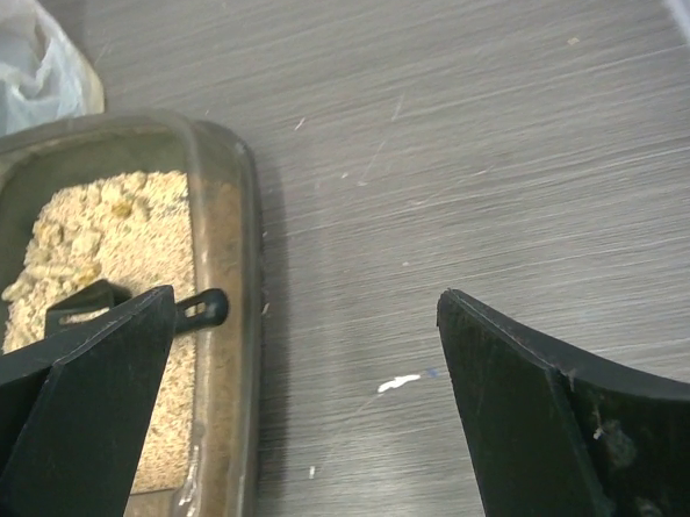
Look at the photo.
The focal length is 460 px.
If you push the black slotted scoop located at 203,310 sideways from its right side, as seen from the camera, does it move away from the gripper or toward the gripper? away from the gripper
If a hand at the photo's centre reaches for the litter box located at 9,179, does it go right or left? left
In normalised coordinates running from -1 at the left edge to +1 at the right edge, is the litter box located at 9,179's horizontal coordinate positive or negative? negative
